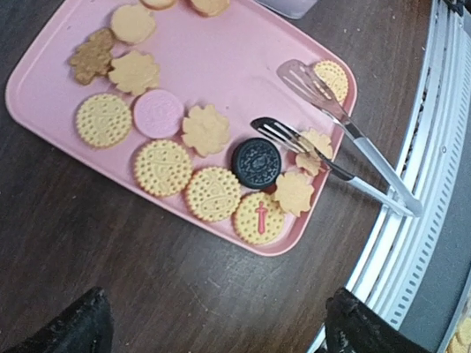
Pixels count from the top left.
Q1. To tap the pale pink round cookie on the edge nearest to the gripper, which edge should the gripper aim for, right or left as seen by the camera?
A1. right

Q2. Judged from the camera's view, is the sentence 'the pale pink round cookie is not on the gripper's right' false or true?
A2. true

